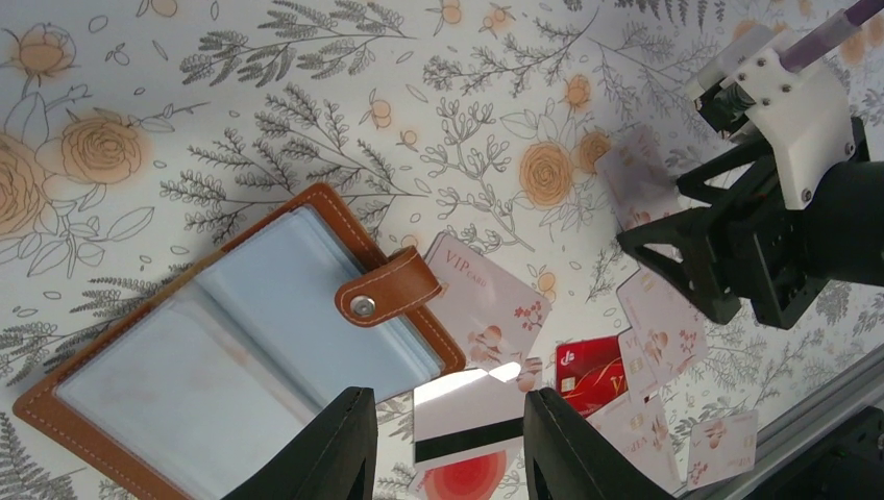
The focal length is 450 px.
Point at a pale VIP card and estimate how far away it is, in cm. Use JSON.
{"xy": [726, 436], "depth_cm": 37.0}
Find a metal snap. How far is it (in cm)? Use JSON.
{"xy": [363, 302], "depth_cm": 17.8}
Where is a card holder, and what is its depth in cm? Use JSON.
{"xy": [293, 320], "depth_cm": 19.3}
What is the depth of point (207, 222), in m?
0.20
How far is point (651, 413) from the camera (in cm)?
32.9
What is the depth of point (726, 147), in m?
0.34
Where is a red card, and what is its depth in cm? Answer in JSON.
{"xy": [590, 377], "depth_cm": 30.0}
